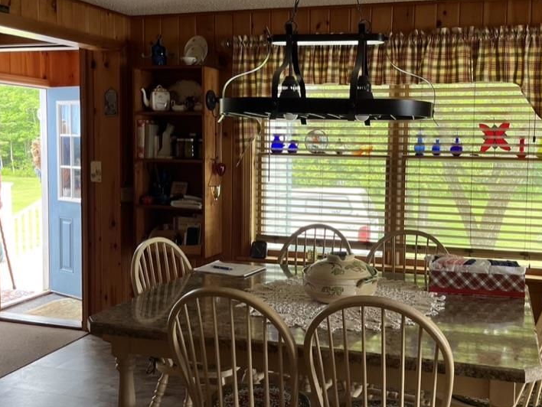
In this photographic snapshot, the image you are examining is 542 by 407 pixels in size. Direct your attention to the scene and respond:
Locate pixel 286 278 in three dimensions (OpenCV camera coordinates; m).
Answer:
(0.08, 0.37, 3.15)

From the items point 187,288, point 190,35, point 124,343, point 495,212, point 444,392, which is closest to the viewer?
point 444,392

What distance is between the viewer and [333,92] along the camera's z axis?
167 inches

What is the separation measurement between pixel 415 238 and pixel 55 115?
12.5 feet

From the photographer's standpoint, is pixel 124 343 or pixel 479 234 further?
pixel 479 234

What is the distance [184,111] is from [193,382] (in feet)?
8.28

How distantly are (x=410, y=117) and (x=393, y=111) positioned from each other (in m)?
0.18

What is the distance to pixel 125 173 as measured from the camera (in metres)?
4.78

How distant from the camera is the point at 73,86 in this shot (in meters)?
6.15

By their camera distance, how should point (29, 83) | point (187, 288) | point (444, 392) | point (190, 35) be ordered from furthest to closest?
1. point (29, 83)
2. point (190, 35)
3. point (187, 288)
4. point (444, 392)

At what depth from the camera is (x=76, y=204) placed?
20.0 feet

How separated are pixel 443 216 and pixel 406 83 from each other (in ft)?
2.88

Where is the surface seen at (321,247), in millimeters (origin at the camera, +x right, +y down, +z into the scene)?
(332, 286, 4195)

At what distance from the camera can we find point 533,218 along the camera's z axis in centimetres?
381

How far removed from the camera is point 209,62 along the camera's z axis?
454 centimetres

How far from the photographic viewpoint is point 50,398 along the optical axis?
12.2 feet

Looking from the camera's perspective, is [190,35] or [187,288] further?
[190,35]

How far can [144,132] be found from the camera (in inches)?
178

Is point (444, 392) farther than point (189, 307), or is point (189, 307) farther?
point (189, 307)

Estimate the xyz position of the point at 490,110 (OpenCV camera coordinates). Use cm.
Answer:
(134, -57, 387)

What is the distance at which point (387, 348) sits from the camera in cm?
209

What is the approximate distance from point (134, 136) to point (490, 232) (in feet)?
8.10

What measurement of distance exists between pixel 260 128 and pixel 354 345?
8.30 ft
